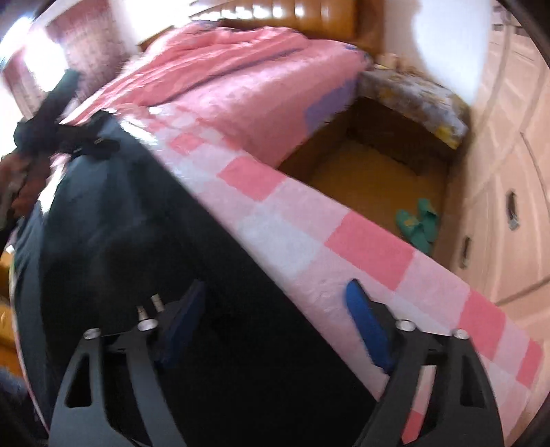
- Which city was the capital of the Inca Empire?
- The capital of the Inca Empire was Cusco.
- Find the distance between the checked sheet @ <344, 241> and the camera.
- 5.3 in
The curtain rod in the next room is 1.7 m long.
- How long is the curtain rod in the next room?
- 1.7 m
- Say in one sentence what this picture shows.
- A black garment is spread out on a pink and white checked sheet, with your gripper's dark fingers in front of it.
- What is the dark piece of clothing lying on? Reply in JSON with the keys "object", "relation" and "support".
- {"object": "dark piece of clothing", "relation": "on", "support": "pink and white checked sheet"}
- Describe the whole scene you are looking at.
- You are looking at a black garment laid over a pink and white checked sheet, with more pink bedding behind it. A second dark gripping tool reaches in from the left, near the far end of the garment. To the right are a wooden floor with a pair of green slippers and a pale cabinet with a dark handle.
